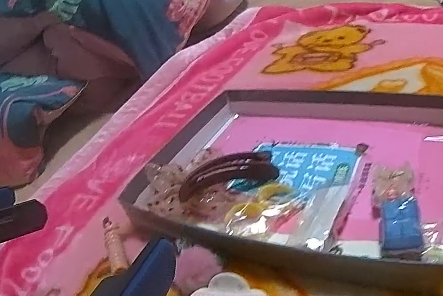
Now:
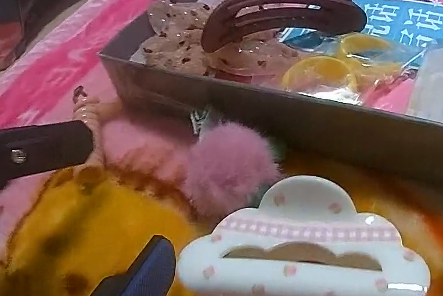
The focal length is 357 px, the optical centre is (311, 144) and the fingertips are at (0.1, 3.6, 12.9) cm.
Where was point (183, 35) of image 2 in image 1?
[168, 190]
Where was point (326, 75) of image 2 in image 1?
[248, 215]
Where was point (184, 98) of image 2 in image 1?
[171, 229]
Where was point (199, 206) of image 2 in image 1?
[182, 288]
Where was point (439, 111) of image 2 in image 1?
[307, 235]
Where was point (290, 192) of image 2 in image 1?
[220, 280]
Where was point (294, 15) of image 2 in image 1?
[233, 173]
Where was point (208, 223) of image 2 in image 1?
[186, 295]
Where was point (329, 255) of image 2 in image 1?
out of view
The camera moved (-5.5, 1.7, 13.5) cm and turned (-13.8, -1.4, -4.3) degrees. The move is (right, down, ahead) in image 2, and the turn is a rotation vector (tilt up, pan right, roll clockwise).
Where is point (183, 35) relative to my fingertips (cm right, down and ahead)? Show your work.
Same point in image 1: (168, 190)
Lens distortion: too large to triangulate
Depth ≈ 18.2 cm
Right of the camera ≈ -7.1 cm
Down from the camera ≈ -6.0 cm
Offset = (right, down, depth) - fingertips = (-7.1, -6.0, 18.2) - (0.1, 3.6, 12.9) = (-7.2, -9.6, 5.3) cm
Between the fingers? no
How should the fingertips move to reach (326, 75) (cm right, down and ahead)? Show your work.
Same point in image 1: (248, 215)
Lens distortion: small
Without the rotation = (248, 215) rotated by (13.8, 1.4, 4.3) degrees = (256, 124)
Shift in x = 256 - 326 = -70 px
Pixels from centre = 256 - 311 = -55 px
Depth = (focal length × move right - pixels from centre × move ahead) / shift = (357 × (-5.5) - (-55) × 13.5) / (-70) = (-1963.5 - (-742.5)) / (-70) = -1221 / (-70) = 17.4 cm
Right of the camera = (x - centre x) × depth / focal length = (326 - 311) × 17.4 / 357 = 0.7 cm
Down from the camera = (y - centre y) × depth / focal length = (75 - 144) × 17.4 / 357 = -3.4 cm
Offset = (right, down, depth) - fingertips = (0.7, -3.4, 17.4) - (0.1, 3.6, 12.9) = (0.6, -7.0, 4.5) cm
Between the fingers? no
